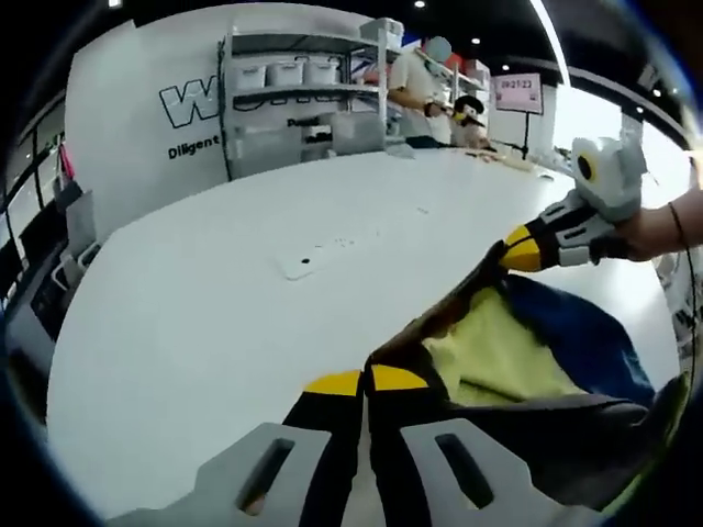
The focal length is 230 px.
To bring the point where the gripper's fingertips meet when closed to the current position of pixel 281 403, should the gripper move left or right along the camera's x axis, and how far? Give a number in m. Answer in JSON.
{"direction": "left", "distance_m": 0.049}

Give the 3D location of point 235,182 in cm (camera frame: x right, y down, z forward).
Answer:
(-38.5, -25.4, 63.6)

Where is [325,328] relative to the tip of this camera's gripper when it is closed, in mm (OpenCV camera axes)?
(-24, 4, 63)

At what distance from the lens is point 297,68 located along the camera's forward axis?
4.573ft

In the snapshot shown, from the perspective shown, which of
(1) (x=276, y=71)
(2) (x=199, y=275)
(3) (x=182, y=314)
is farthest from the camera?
(1) (x=276, y=71)

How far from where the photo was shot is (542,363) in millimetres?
127

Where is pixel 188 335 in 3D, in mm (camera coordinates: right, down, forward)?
(-161, 69, 172)

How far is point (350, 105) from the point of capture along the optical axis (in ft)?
7.840

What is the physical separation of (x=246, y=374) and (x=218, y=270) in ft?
0.528

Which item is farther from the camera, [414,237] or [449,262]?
[414,237]

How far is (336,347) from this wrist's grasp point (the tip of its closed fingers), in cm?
5.1

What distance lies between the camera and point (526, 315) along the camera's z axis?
6.42 inches

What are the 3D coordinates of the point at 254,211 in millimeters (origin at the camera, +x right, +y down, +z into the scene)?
(-199, -100, 413)

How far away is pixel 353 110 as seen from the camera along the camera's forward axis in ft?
7.986

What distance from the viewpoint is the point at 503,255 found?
188 mm

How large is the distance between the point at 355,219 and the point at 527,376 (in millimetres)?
308

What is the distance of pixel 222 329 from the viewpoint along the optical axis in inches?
7.14

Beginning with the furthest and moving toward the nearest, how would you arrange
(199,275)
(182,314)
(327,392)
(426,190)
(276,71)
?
(276,71) → (426,190) → (199,275) → (182,314) → (327,392)

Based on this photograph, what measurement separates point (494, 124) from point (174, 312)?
509.6cm

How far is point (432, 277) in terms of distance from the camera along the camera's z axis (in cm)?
23.8

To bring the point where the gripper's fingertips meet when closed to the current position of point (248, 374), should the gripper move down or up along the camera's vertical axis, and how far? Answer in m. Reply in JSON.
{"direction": "down", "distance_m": 0.034}

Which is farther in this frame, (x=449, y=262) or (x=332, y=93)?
(x=332, y=93)

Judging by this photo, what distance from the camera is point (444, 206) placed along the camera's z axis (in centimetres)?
40.2

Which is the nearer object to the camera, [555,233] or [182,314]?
[555,233]

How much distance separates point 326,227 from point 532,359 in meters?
0.302

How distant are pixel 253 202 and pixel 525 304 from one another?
1.652 feet

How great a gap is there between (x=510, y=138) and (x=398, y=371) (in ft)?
15.868
